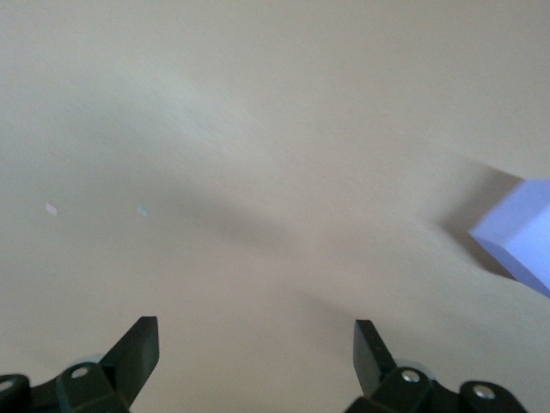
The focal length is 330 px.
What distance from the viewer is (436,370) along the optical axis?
290mm

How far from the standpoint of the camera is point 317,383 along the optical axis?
307 millimetres

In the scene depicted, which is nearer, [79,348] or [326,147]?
[326,147]

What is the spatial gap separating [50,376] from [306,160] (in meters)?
0.350

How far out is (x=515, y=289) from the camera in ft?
0.904

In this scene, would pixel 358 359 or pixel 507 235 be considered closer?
pixel 358 359

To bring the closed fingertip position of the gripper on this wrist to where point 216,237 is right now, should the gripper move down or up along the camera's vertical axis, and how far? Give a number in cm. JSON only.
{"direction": "up", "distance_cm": 3.7}

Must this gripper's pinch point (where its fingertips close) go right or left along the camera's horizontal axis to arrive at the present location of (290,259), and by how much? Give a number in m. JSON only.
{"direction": "right", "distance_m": 0.022}

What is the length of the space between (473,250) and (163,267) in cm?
27.9

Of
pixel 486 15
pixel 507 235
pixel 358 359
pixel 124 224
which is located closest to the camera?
pixel 358 359

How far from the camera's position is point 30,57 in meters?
0.325

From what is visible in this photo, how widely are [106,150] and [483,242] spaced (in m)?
0.344

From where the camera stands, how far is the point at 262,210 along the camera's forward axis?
303mm

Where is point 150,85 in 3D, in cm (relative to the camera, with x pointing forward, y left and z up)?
(30.9, 11.8, 11.6)

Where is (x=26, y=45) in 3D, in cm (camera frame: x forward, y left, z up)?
(32.5, 24.7, 16.2)

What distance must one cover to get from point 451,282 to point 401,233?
0.194 feet

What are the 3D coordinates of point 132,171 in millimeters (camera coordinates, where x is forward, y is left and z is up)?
(318, 139, 37)

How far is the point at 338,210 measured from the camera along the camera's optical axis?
11.52 inches

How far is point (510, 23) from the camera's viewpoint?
262 millimetres

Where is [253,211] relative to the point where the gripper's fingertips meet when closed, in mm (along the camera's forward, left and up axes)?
(139, 11, 61)

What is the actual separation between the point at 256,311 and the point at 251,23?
0.260m

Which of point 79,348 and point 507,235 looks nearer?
point 507,235

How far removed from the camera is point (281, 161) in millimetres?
297

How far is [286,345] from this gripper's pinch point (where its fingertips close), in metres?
0.159

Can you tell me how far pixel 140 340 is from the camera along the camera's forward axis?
0.429 feet

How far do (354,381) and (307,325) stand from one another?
2.61 inches

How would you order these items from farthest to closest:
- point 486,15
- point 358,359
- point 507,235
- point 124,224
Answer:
1. point 124,224
2. point 486,15
3. point 507,235
4. point 358,359
